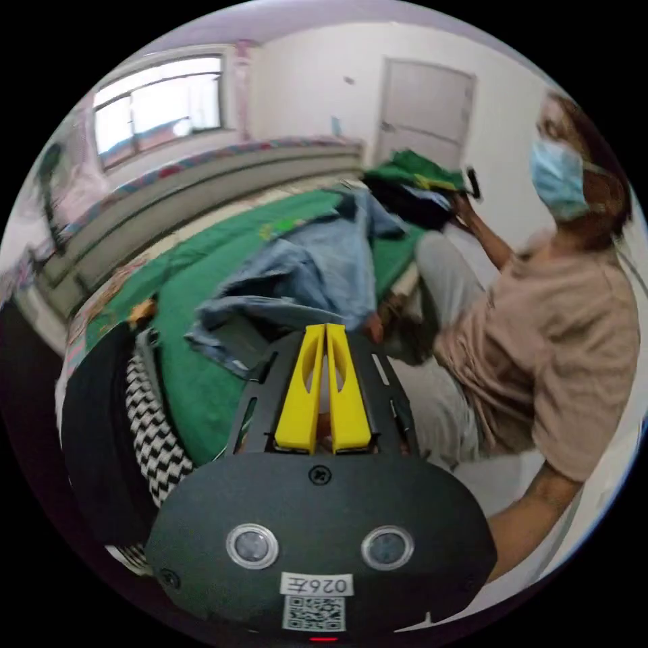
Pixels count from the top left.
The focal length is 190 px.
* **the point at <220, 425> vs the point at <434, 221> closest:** point at <220, 425>
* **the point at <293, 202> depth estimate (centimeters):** 104.7
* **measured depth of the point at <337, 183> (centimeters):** 136.8
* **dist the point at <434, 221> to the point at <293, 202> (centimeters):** 87.5
